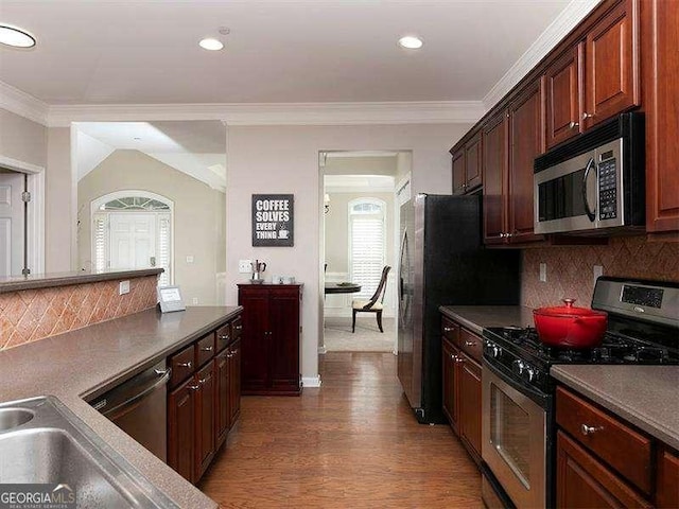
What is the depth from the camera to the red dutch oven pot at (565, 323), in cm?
176.5
